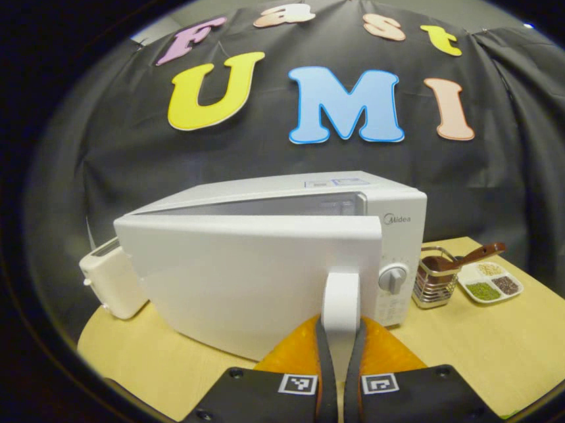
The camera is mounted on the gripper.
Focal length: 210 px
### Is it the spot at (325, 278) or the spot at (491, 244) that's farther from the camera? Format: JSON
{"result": "spot at (491, 244)"}

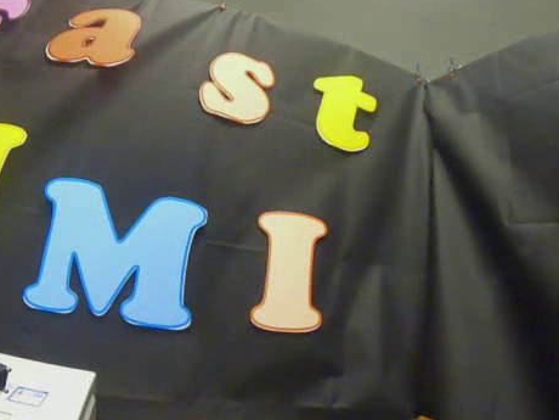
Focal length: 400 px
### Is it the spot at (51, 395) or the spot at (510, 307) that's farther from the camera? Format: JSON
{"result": "spot at (510, 307)"}

